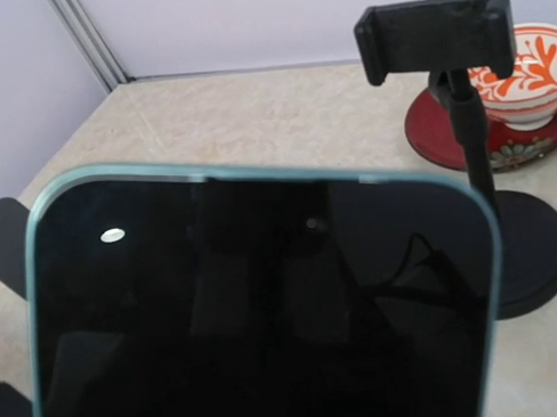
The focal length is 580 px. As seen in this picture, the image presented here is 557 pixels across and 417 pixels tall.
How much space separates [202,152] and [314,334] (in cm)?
60.2

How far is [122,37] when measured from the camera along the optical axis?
2.915ft

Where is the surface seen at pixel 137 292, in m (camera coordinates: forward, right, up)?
(0.085, -0.021, -0.013)

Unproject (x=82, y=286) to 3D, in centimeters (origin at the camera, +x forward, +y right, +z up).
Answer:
(8.4, -2.9, -1.2)

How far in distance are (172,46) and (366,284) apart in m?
0.83

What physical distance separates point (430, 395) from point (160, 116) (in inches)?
28.83

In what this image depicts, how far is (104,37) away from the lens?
0.91 meters

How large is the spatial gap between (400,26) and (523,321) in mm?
222

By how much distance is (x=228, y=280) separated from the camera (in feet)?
0.28

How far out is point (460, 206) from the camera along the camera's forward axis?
0.281ft

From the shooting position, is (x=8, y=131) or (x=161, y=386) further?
(x=8, y=131)

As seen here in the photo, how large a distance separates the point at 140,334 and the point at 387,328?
0.04m

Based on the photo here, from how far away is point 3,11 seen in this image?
2.574 feet

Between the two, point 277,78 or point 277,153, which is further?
point 277,78

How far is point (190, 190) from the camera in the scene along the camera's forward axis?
0.275ft

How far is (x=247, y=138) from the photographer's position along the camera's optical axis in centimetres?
66.0

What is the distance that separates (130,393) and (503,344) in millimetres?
338

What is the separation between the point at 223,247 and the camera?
3.34 inches

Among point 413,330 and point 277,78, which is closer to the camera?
point 413,330

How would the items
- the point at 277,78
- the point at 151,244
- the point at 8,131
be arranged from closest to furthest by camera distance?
the point at 151,244
the point at 277,78
the point at 8,131

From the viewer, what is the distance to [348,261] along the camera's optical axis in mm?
86

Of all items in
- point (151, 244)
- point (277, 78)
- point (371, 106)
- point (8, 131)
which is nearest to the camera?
point (151, 244)

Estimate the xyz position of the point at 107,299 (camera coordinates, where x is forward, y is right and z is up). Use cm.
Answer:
(8.4, -2.5, -1.4)
